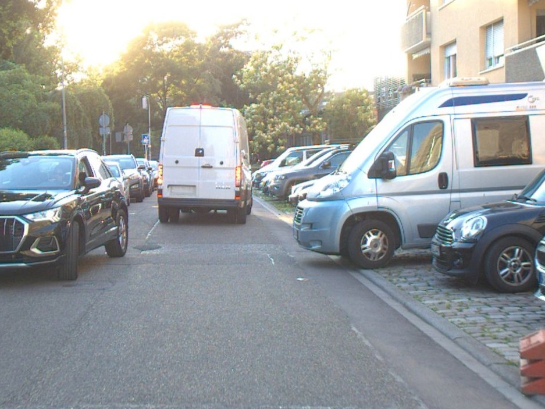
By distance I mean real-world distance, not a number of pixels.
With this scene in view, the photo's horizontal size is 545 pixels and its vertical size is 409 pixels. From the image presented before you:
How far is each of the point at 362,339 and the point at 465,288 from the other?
3128mm

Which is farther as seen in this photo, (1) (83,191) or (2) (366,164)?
(2) (366,164)

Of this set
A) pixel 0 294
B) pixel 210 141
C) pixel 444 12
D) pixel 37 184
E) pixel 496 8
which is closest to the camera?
pixel 0 294

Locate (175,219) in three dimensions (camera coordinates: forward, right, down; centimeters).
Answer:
(2196, -228, 33)

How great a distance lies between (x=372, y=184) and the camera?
13.1 m

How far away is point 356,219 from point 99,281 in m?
4.04

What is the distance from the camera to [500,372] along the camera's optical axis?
690 cm

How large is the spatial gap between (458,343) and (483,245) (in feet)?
9.39

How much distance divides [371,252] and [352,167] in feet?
3.80

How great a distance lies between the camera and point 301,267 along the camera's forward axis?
1288cm

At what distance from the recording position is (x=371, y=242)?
43.0 ft

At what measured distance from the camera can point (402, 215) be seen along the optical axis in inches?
518

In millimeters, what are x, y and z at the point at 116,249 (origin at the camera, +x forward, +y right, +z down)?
(14191, -2369, 655)

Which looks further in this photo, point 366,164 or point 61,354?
point 366,164

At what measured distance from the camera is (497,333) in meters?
8.13

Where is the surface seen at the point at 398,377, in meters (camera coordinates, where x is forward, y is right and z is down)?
(6.58, 0.86, 1.13)

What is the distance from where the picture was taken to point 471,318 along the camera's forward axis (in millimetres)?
8939

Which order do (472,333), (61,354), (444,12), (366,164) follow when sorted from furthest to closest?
1. (444,12)
2. (366,164)
3. (472,333)
4. (61,354)

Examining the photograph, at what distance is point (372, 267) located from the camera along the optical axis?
12740 mm

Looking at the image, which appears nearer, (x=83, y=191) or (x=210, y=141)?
(x=83, y=191)

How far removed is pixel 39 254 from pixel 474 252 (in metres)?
5.01

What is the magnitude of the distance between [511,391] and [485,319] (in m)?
2.65

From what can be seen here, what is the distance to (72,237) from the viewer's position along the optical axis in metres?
11.4
